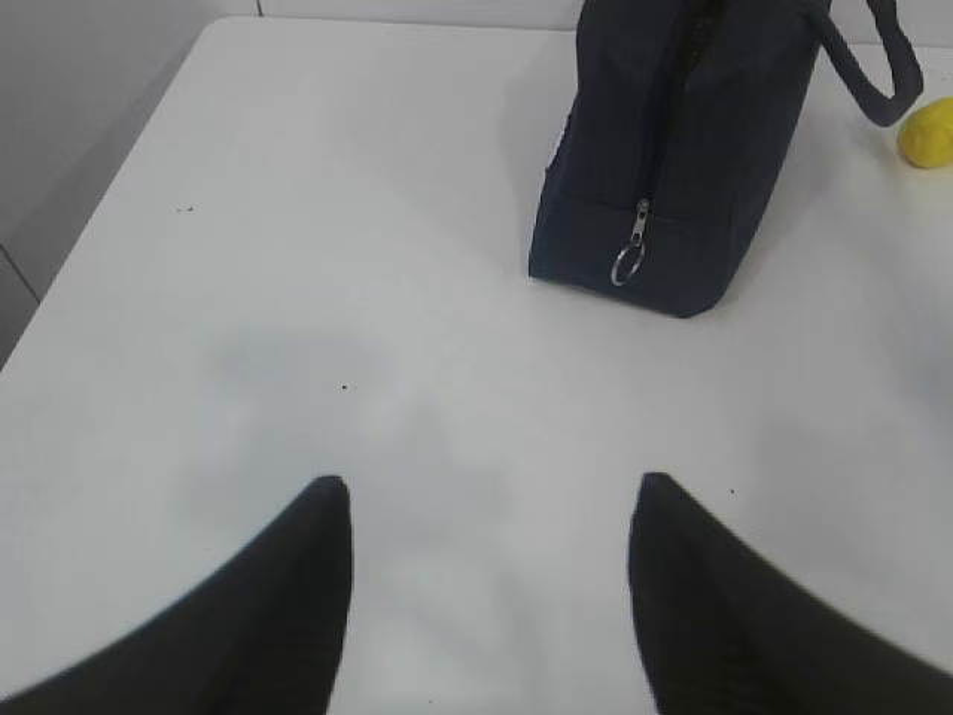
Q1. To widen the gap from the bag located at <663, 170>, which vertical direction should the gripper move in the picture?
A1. down

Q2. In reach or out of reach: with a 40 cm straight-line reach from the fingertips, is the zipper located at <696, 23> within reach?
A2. yes

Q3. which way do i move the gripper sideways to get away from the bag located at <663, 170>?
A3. left

